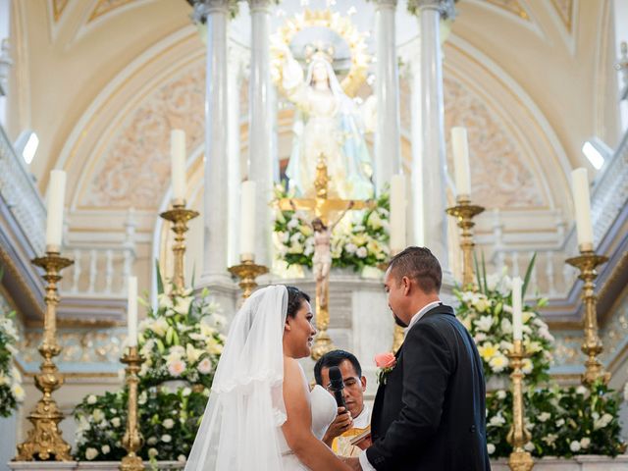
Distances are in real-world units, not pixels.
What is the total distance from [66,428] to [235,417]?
930 cm

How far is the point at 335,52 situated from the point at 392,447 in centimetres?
839

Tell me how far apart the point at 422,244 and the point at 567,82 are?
16.0ft

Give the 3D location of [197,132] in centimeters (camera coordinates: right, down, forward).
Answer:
(-148, -130, 1491)

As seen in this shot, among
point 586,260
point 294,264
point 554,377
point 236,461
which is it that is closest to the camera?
point 236,461

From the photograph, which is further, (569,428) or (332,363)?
(569,428)

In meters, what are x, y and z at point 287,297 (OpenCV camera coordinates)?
(-0.10, 0.24, 4.47)

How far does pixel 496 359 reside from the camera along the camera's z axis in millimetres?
7039

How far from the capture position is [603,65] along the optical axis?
1349cm

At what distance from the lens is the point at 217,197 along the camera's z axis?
1009 cm

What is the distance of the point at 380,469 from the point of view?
13.2 ft

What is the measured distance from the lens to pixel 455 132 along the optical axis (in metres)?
7.86

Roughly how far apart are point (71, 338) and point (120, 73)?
11.3 ft

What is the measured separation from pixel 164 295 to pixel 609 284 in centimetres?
555

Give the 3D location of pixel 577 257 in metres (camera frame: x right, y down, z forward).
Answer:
(1.54, 0.13, 6.85)

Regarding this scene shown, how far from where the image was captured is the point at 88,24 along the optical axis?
47.2 ft

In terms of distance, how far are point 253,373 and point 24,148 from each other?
9703mm

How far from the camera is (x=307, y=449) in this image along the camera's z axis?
13.8 feet

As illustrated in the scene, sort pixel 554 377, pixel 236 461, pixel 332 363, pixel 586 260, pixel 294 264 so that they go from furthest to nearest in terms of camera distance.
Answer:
pixel 554 377, pixel 294 264, pixel 586 260, pixel 332 363, pixel 236 461

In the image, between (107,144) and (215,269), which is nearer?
(215,269)

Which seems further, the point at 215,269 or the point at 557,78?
the point at 557,78

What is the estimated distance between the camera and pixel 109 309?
13.6 meters

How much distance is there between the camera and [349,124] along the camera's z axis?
11258 millimetres
